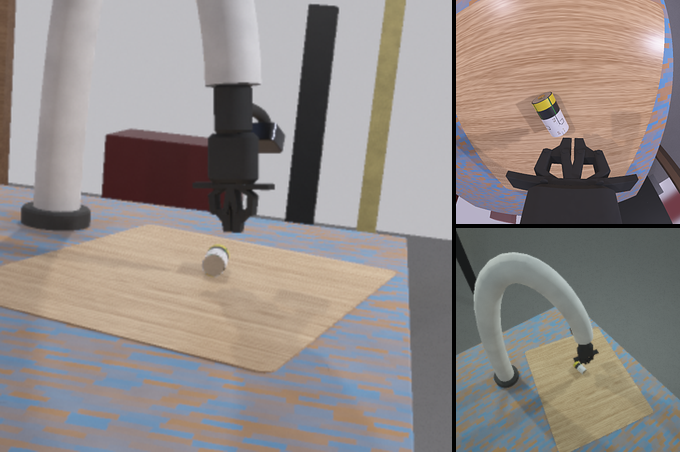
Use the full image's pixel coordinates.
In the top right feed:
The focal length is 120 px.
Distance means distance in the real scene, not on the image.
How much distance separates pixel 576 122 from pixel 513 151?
12.7 centimetres

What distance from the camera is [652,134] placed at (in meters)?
0.20

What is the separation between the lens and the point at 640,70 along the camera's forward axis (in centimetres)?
13.1

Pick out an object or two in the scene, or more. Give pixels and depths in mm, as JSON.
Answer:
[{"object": "battery", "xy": [550, 114], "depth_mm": 125}]

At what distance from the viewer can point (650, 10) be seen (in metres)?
0.09

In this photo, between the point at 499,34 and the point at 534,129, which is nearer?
the point at 499,34

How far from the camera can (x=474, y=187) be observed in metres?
0.28

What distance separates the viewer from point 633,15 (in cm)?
9.3

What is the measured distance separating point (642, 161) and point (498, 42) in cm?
37.6

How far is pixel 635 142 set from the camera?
0.20 meters

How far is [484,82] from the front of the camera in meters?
0.12

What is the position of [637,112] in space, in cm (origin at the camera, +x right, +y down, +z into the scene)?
(11.2, 0.1, 16.3)

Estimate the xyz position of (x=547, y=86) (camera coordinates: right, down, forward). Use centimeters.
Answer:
(-2.5, -3.1, 13.5)

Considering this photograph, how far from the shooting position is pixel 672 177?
36.16 inches

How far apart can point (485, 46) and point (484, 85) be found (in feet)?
0.17

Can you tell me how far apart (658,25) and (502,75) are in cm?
22.5

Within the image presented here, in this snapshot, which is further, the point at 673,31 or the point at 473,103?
the point at 673,31
